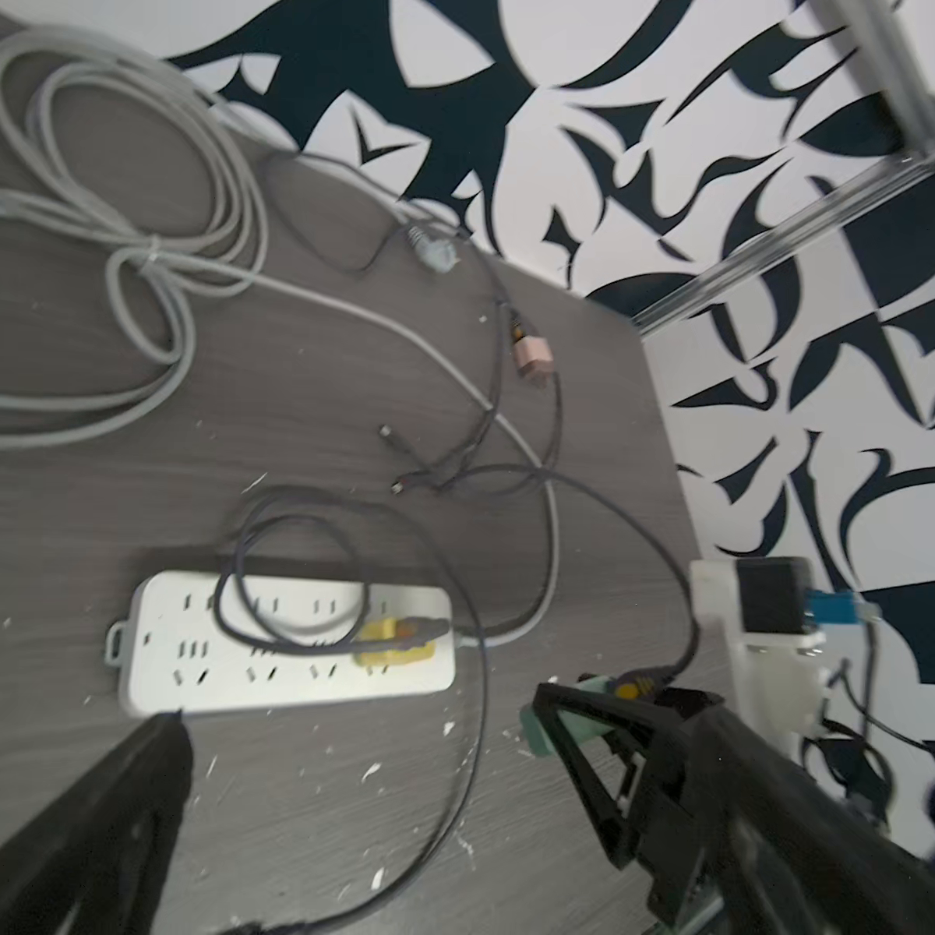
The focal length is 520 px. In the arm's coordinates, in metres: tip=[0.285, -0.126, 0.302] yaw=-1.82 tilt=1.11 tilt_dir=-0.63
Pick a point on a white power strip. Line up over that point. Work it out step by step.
White power strip: at (185, 670)
Going straight down, the gripper lands at: (129, 757)
Gap right in the image ≈ 0.014 m
Gap up in the image ≈ 0.042 m
Image right, in the arm's axes = (cos(yaw), sin(yaw)) = (cos(-1.82), sin(-1.82)) = (-0.247, -0.969)
Image up, in the arm's axes = (-sin(yaw), cos(yaw)) = (0.969, -0.247)
Move = gap right × image right + gap up × image up = 0.014 × (-0.247, -0.969) + 0.042 × (0.969, -0.247) = (0.037, -0.024) m
New position = tip + move = (0.285, -0.126) + (0.037, -0.024) = (0.322, -0.150) m
Distance to move = √(0.037² + (-0.024)²) = 0.044 m
Lined up before the move (within 0.02 m)? 0.044 ≥ 0.02, so no
